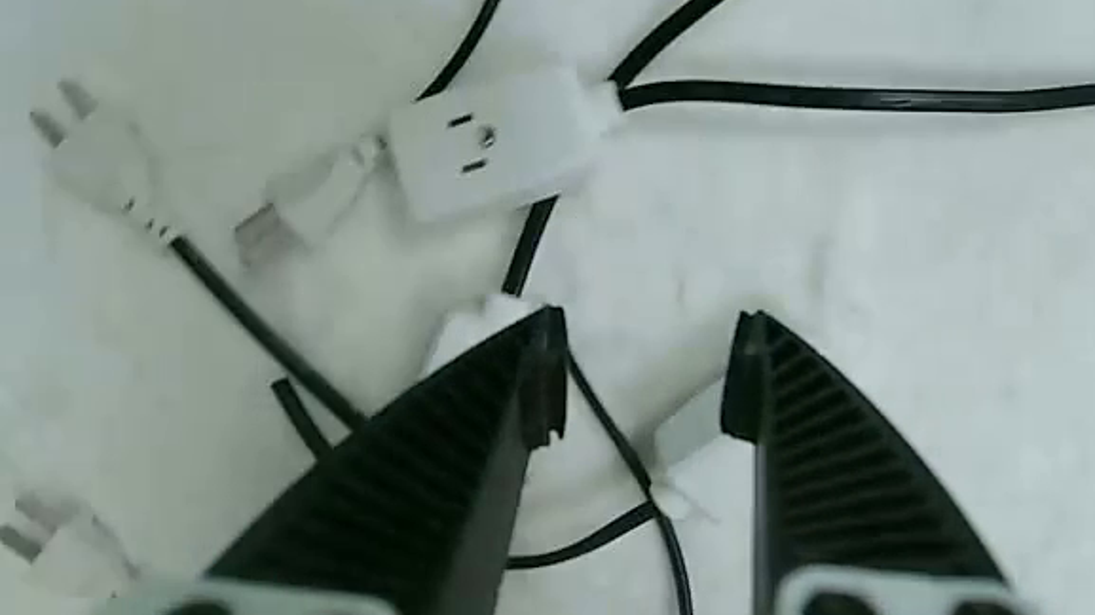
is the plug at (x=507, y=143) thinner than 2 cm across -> Nope.
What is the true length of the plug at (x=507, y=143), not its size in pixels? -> About 5.9 cm.
